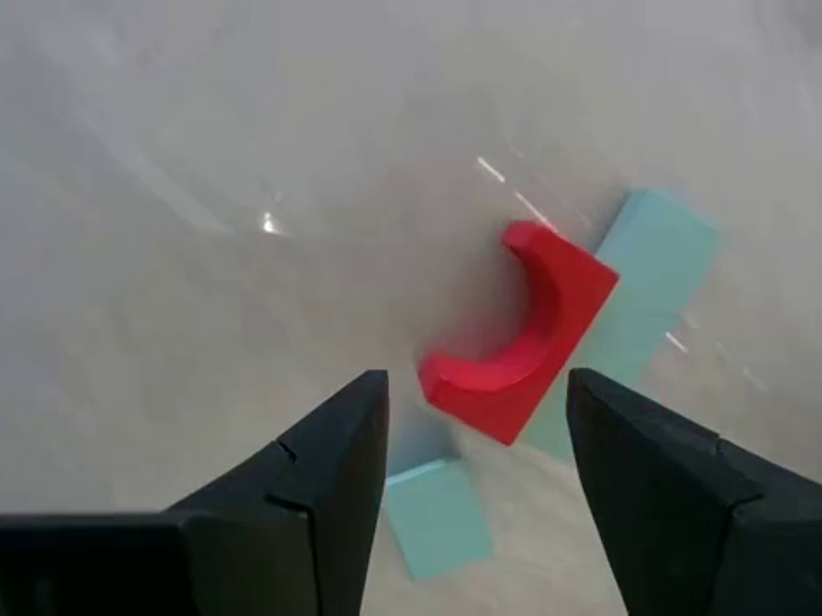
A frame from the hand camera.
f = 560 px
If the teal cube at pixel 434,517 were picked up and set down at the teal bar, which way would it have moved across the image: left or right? right
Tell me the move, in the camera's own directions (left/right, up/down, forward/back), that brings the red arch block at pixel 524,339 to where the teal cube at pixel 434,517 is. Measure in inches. 1.2 inches to the left, 2.3 inches down, 0.0 inches forward
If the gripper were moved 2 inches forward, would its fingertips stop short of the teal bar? yes
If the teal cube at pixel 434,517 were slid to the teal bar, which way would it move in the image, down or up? up
